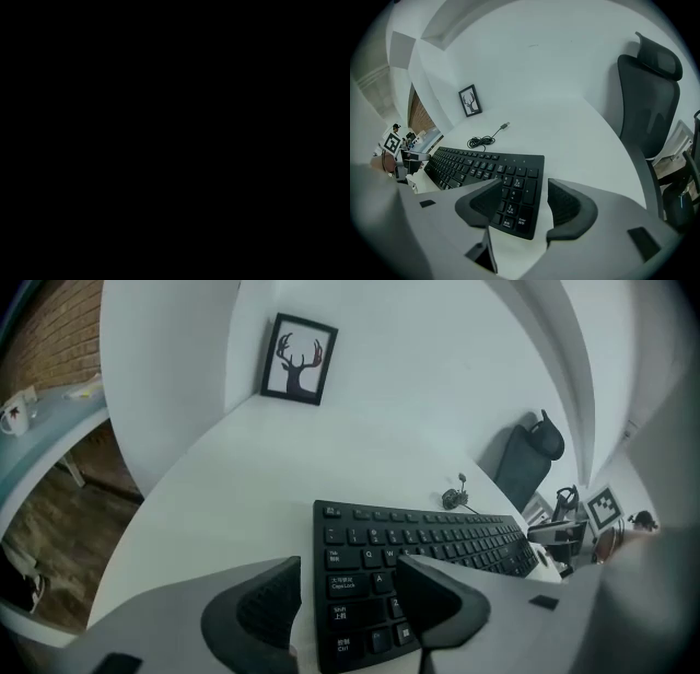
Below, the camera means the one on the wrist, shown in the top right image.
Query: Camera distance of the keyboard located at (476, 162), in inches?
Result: About 6.1 in
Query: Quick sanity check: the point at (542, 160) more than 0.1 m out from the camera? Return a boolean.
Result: True
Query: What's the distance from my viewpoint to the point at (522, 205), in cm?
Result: About 9.0 cm
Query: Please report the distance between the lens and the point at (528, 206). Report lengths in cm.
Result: About 8.8 cm
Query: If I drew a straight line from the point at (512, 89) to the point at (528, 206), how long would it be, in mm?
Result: About 493 mm
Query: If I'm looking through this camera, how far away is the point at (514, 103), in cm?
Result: About 46.8 cm
